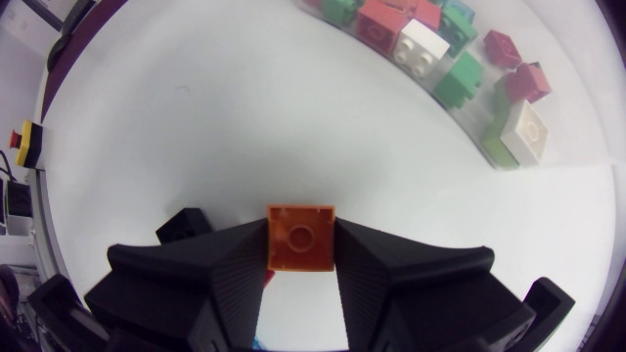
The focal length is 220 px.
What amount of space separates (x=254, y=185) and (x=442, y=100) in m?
0.142

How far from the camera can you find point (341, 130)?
141 millimetres

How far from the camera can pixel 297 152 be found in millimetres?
141

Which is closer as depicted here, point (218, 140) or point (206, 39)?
point (218, 140)

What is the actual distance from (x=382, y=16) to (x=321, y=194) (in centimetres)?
12.3

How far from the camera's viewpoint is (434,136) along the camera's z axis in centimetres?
13.5

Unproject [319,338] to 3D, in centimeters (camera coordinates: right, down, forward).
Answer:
(1.0, 11.8, 11.6)

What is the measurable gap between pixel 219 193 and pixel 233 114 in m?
0.056

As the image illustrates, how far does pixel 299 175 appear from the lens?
13.8 cm

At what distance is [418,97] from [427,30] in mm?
50

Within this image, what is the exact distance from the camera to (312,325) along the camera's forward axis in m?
0.119

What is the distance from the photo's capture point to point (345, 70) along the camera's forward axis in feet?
0.490

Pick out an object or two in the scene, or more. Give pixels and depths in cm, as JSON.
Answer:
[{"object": "black brick", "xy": [184, 225], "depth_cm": 11.6}, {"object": "orange brick", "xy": [302, 238], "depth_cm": 9.8}]

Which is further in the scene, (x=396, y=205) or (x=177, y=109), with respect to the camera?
(x=177, y=109)

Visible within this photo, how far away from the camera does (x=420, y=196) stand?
0.423ft

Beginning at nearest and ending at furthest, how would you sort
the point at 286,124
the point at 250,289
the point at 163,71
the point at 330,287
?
the point at 250,289 < the point at 330,287 < the point at 286,124 < the point at 163,71

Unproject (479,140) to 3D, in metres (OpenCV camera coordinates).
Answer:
(0.125, -0.017, 0.122)

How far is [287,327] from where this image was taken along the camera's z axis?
0.393 ft
